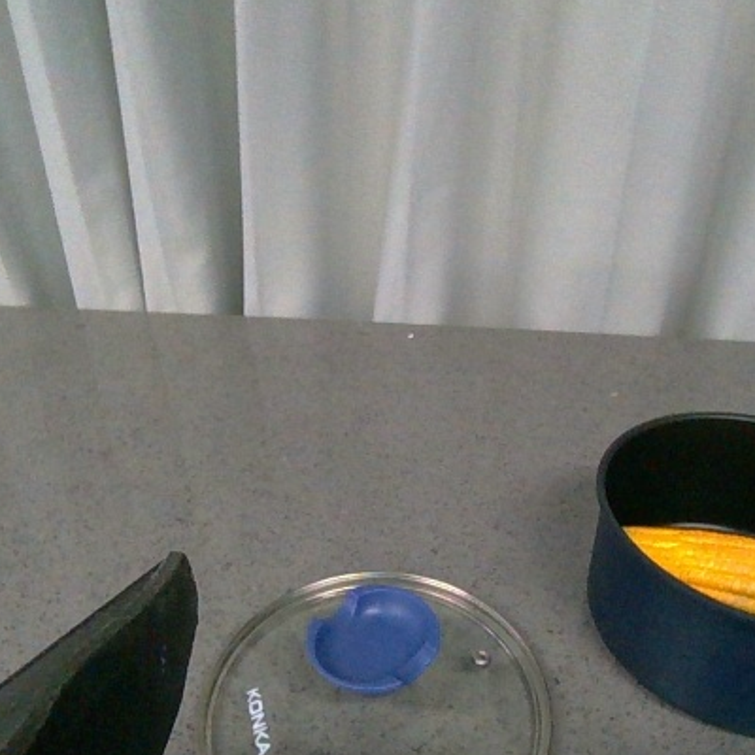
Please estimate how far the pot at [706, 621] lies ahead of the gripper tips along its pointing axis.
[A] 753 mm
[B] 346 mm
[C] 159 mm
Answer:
C
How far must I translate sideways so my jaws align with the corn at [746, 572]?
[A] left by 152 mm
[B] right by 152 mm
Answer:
B
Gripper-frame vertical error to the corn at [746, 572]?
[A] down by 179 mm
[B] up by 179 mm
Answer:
A
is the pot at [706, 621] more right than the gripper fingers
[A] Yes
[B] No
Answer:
A
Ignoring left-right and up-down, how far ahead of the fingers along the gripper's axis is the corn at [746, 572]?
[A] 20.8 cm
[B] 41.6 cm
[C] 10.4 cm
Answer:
A
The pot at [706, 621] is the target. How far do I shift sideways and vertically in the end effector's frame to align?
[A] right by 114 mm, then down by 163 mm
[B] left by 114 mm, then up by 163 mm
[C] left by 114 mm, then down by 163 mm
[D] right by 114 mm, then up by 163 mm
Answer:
A
